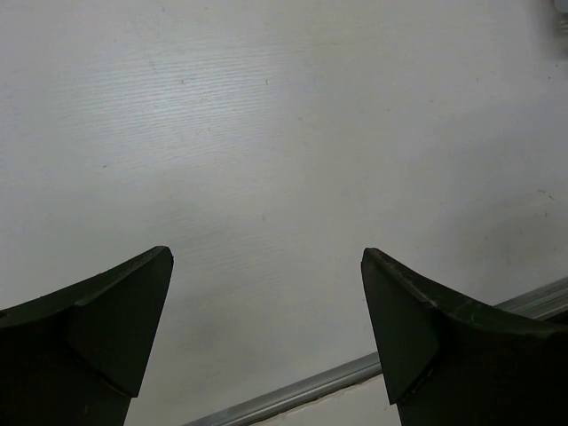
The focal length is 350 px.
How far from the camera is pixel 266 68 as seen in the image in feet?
1.249

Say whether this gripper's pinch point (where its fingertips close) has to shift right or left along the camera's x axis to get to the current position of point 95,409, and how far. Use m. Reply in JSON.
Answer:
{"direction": "left", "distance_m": 0.042}

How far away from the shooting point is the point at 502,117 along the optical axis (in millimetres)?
473

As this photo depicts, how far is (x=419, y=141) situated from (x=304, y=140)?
0.506 feet

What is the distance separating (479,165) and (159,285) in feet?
1.545

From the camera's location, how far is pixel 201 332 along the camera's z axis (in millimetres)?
384

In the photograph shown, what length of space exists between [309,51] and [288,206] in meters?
0.177

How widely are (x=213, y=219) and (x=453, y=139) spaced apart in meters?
0.327

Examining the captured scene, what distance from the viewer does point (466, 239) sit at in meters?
0.471

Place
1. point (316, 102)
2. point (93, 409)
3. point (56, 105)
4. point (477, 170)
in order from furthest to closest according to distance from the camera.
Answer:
point (477, 170), point (316, 102), point (56, 105), point (93, 409)

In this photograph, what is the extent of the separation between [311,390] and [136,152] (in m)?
0.342

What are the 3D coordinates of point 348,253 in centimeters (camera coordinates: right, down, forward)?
(8.6, 4.5, 42.4)

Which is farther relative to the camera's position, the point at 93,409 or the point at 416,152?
the point at 416,152

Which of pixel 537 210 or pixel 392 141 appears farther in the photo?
pixel 537 210

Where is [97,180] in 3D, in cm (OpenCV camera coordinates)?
(-17.9, -3.6, 34.5)

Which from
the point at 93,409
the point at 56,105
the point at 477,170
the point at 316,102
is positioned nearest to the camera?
the point at 93,409

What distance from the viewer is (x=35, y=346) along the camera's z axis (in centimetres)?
6.8

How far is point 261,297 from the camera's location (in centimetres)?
39.9

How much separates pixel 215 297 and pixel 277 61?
0.270m

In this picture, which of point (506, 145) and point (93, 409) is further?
point (506, 145)

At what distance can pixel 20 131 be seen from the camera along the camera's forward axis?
324 millimetres

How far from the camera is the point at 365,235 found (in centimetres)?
42.8

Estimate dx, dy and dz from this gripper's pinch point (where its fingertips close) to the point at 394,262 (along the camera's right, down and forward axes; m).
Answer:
(0.046, -0.001, -0.028)

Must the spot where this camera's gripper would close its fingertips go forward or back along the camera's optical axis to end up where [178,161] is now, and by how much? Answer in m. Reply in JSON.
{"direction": "forward", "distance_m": 0.214}

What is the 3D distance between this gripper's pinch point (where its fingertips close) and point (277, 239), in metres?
0.250

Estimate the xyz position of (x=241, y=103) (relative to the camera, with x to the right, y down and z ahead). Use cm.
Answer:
(-3.8, -12.2, 37.7)

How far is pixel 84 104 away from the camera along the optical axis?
336 mm
